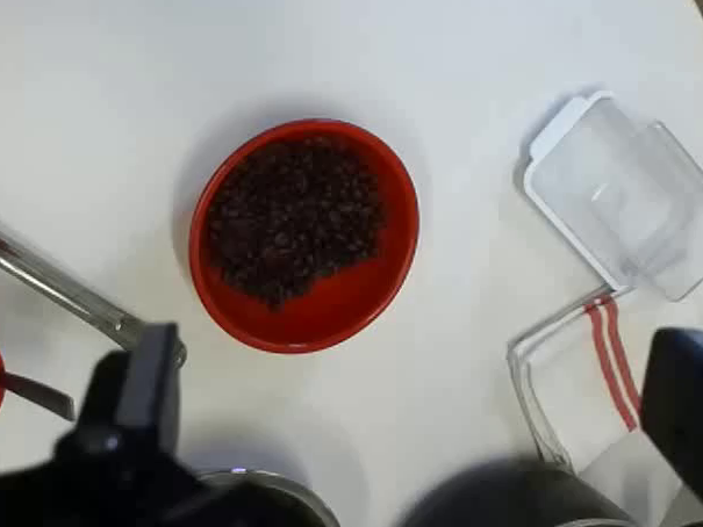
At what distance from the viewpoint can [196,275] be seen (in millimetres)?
557

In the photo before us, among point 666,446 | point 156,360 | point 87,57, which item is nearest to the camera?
point 156,360

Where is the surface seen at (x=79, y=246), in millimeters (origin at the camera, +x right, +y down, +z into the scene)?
(-182, -11, 555)

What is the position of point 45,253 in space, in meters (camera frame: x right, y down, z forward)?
(-0.203, -0.007, 0.547)

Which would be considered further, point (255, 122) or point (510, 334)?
point (510, 334)

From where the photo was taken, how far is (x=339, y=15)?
575 mm

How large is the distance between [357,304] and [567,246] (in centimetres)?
19.4

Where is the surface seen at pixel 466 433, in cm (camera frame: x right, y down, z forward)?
(9.4, 14.2, 72.9)

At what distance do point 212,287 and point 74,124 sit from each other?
0.465ft

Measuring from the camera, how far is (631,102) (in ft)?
2.25

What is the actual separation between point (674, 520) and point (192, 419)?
0.47 m

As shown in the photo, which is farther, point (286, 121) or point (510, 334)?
point (510, 334)

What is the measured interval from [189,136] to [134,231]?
0.246 ft

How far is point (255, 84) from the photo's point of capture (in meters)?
0.57

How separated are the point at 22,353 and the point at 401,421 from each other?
1.002 feet

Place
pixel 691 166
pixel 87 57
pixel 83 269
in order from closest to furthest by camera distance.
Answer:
pixel 87 57 < pixel 83 269 < pixel 691 166

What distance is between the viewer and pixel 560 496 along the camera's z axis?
0.70m

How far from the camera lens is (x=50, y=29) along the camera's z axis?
1.662 ft

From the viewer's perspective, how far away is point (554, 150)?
66.2 centimetres

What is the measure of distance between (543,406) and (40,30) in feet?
1.61

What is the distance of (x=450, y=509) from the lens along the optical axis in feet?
2.37

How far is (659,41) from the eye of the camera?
67.7 centimetres

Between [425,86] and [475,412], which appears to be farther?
[475,412]
